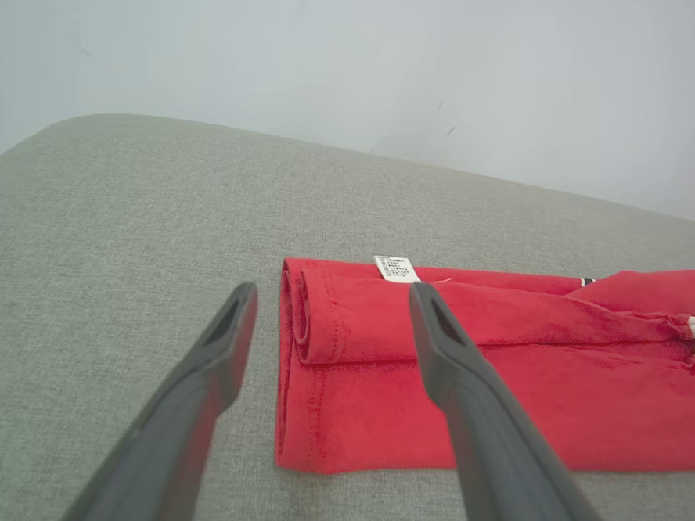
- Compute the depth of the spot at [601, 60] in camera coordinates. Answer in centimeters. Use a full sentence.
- The spot at [601, 60] sits 58.0 centimeters from the camera.
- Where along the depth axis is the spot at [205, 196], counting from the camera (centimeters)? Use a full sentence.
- Along the camera's viewing axis, the spot at [205, 196] is 29.2 centimeters out.
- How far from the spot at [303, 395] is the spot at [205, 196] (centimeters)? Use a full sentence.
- The distance of the spot at [205, 196] from the spot at [303, 395] is about 18.4 centimeters.
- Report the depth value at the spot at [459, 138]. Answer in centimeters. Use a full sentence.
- The spot at [459, 138] has a depth from the camera of 64.2 centimeters.
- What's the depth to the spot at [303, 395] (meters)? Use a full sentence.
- The camera is separated from the spot at [303, 395] by 0.178 meters.
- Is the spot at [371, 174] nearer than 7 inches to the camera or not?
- no
